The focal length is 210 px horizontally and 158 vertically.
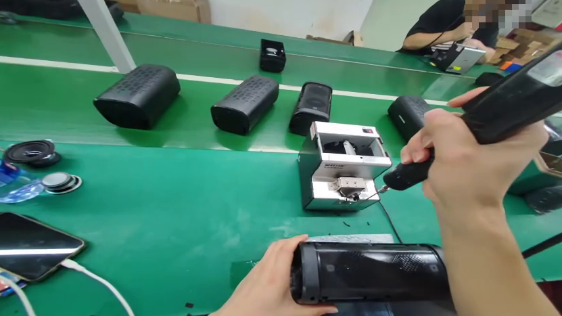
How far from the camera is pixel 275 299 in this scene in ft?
0.789

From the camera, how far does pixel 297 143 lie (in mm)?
597

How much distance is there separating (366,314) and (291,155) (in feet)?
1.510

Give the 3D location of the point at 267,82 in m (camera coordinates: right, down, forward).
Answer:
(-0.033, -0.265, 0.604)

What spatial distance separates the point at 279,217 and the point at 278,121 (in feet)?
1.432

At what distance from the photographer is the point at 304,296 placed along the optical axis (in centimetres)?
23.1

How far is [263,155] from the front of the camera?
1.704ft

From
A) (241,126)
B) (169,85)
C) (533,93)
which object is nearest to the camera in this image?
(533,93)

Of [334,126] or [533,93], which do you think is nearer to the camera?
[533,93]

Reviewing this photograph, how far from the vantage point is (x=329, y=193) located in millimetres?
366

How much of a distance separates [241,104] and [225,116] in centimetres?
5.1

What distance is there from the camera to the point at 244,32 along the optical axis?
1.416 m

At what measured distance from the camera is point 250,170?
477 millimetres

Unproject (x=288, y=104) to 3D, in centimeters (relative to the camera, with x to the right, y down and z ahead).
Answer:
(2.6, -23.8, 74.8)

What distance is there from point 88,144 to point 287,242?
1.675 ft

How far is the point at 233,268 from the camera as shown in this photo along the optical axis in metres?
0.316

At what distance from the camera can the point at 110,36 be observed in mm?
648

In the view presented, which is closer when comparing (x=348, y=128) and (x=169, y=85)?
(x=348, y=128)

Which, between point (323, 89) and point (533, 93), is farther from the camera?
point (323, 89)

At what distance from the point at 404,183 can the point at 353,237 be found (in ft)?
0.706

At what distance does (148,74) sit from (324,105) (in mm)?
444

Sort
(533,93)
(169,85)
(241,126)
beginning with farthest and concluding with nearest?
(169,85) → (241,126) → (533,93)

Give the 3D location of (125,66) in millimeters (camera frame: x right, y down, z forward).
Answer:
(-469, -363, 710)
